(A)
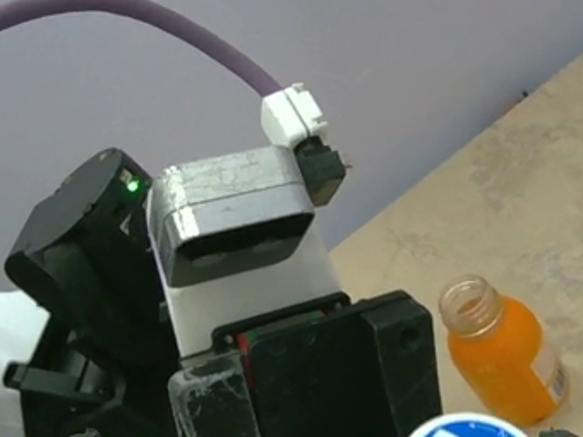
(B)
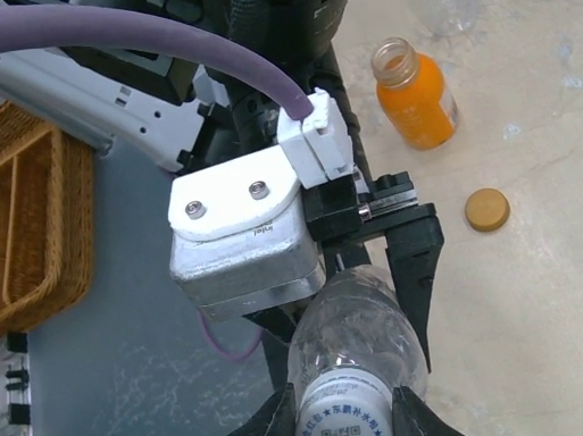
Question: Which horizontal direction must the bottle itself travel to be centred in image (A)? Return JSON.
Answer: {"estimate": "left"}

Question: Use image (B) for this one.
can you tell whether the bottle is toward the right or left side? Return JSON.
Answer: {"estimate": "right"}

